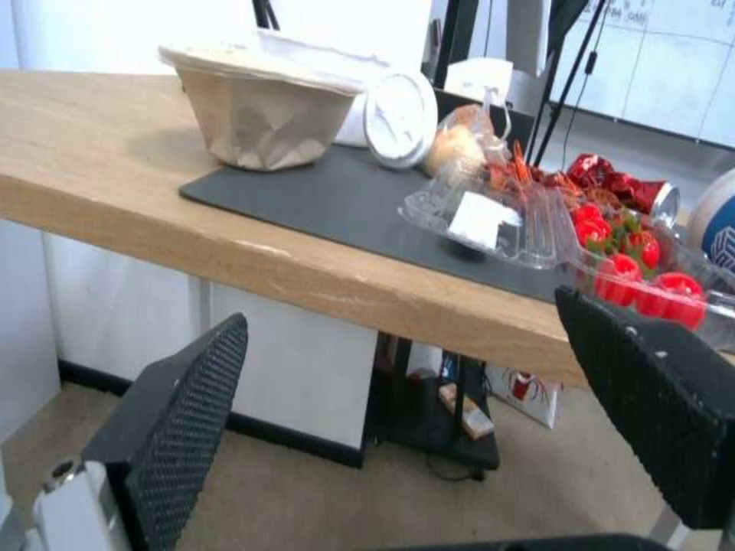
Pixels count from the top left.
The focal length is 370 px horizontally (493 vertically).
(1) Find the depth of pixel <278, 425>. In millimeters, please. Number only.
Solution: 1052
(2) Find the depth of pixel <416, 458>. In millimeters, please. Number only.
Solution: 1137
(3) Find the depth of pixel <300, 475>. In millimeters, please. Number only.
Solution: 1005
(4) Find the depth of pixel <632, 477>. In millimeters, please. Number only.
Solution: 1274
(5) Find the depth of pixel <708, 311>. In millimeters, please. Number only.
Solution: 200
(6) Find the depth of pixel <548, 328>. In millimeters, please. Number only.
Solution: 207
